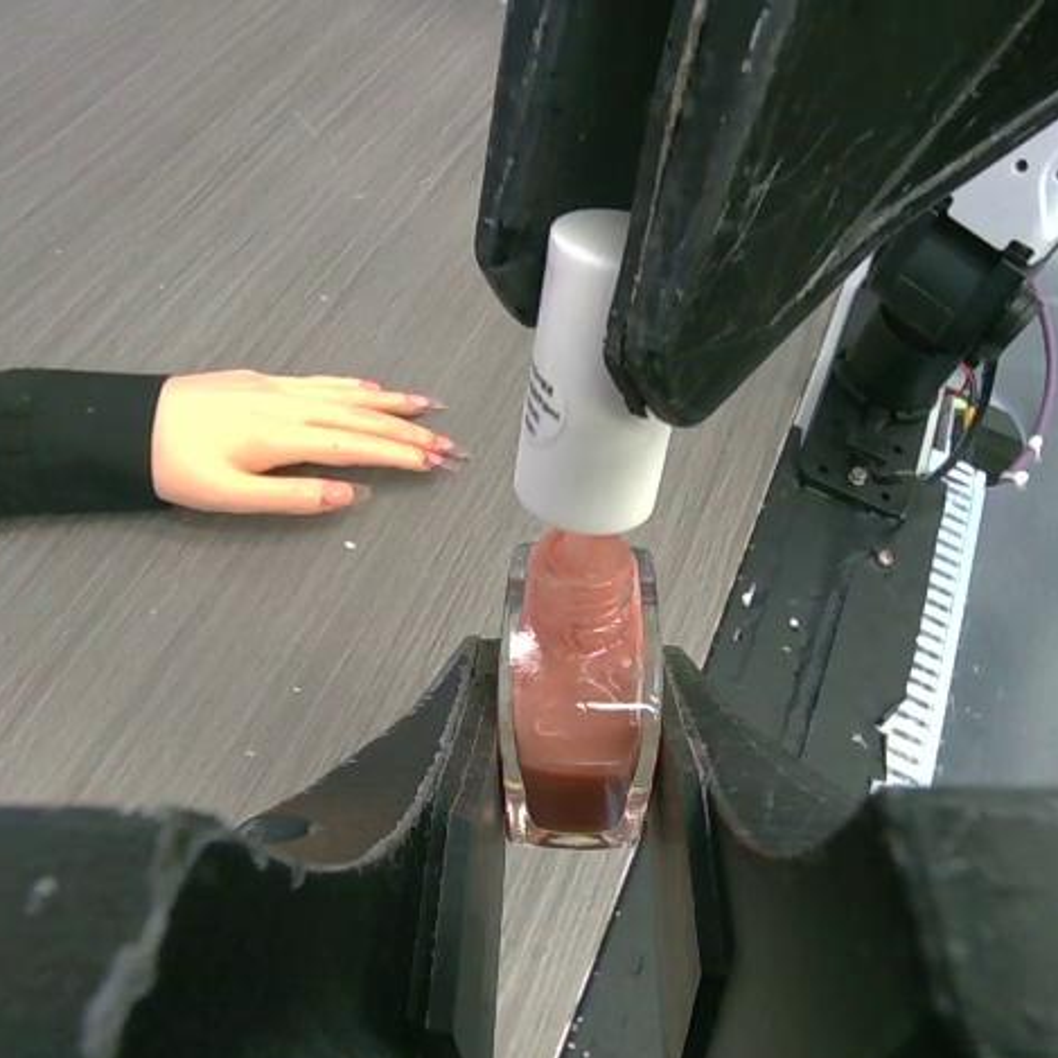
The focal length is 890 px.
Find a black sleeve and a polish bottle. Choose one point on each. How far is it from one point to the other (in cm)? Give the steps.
Black sleeve: at (23, 441), depth ~ 39.3 cm
Polish bottle: at (580, 682), depth ~ 10.8 cm
Gap across the image ~ 26.2 cm
Depth gap = 39.3 - 10.8 = 28.5 cm
Total distance = sqrt(gap across the image**2 + depth gap**2) = sqrt(26.2**2 + 28.5**2) = 38.7 cm
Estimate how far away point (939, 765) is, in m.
0.451
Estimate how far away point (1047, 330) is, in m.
0.637
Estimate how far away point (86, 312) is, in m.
0.489
